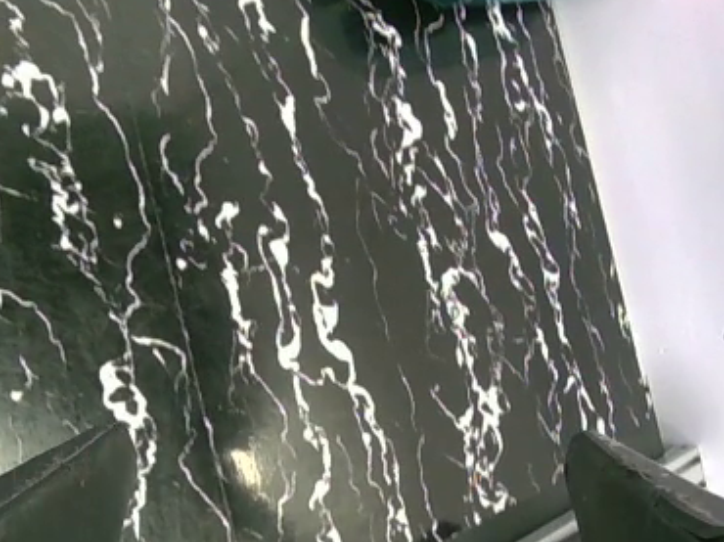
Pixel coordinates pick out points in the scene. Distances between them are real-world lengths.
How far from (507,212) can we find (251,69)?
28.5cm

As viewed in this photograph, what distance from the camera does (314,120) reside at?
611 mm

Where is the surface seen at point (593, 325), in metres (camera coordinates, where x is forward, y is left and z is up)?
(0.787, -0.240, -0.057)

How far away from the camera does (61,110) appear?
0.485m

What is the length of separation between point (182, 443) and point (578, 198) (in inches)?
20.02

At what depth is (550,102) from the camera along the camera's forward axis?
32.06 inches

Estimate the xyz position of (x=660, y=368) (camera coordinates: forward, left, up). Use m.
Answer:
(0.875, -0.346, -0.114)

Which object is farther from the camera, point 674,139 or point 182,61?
point 674,139

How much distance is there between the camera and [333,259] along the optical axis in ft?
1.947

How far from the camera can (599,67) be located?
2.903 feet

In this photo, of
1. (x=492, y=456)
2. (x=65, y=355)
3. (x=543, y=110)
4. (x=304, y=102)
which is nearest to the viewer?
(x=65, y=355)

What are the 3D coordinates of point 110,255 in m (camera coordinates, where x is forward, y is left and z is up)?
(0.484, 0.159, 0.009)

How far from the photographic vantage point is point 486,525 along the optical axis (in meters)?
0.642

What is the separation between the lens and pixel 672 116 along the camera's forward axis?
0.843 m

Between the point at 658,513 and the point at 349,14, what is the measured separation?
0.608 meters

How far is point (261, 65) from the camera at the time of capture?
0.589 metres

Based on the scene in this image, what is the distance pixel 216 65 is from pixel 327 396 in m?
0.253

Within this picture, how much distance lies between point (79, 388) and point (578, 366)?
49.3cm

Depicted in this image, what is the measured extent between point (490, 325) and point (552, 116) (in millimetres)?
257

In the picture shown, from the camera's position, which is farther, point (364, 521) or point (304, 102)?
point (304, 102)

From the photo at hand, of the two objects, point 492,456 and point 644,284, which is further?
point 644,284

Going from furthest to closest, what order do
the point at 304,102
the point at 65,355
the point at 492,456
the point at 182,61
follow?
the point at 492,456, the point at 304,102, the point at 182,61, the point at 65,355

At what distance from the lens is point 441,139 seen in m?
0.698
